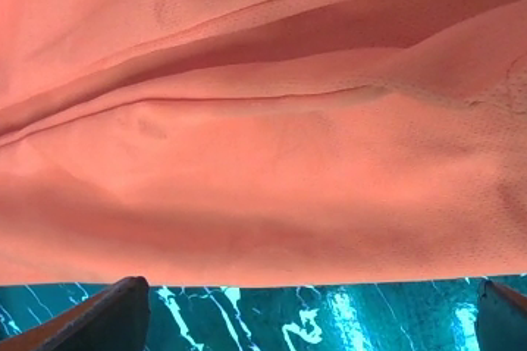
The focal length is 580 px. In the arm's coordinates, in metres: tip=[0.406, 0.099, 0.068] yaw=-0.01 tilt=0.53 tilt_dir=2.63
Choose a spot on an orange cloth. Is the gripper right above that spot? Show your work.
Orange cloth: pixel (168, 71)
Where the gripper would land: (382, 194)
Offset right in the image ~ -0.078 m
Offset up in the image ~ 0.029 m
Image right, in the arm's axes = (cos(yaw), sin(yaw)) = (cos(-0.01), sin(-0.01)) = (1.000, -0.010)
Image up, in the arm's axes = (-sin(yaw), cos(yaw)) = (0.010, 1.000)
Move = offset right * image right + offset up * image up = -0.078 * (1.000, -0.010) + 0.029 * (0.010, 1.000) = (-0.078, 0.030) m
Target = tip + move = (0.406, 0.099) + (-0.078, 0.030) = (0.328, 0.129) m
Distance to move = sqrt((-0.078)**2 + 0.030**2) = 0.084 m
Lined up (within 0.02 m)? 0.084 >= 0.02, so no
